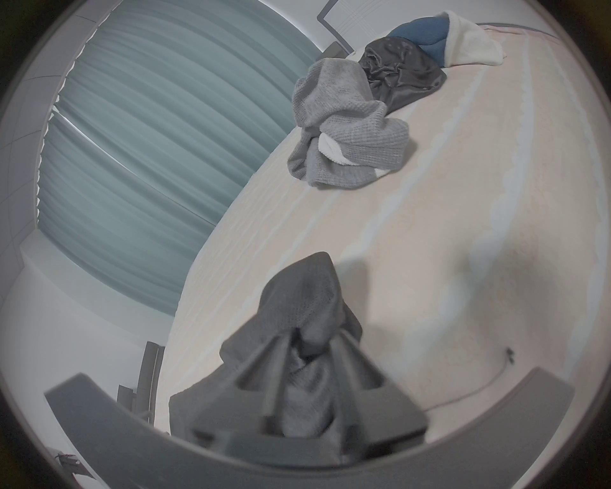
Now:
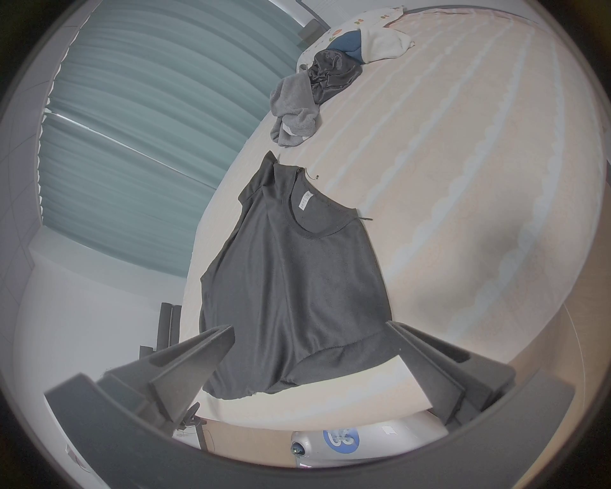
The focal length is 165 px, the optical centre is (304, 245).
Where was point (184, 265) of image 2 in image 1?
[173, 304]
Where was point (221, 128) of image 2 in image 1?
[226, 158]
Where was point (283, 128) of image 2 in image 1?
[318, 148]
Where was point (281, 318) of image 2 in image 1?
out of view
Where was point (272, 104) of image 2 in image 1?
[299, 103]
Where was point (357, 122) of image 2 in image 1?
[543, 163]
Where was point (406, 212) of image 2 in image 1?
out of view
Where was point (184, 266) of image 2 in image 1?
[173, 305]
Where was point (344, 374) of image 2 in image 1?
out of view
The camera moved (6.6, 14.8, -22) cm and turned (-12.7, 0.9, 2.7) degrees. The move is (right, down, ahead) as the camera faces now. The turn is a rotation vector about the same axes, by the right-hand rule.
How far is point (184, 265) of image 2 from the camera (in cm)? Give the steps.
Same point in image 1: (173, 304)
Lens distortion: too large to triangulate
Depth by eye ≈ 204.3 cm
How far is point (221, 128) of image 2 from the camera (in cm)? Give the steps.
Same point in image 1: (226, 158)
Lens distortion: too large to triangulate
Depth by eye ≈ 114.5 cm
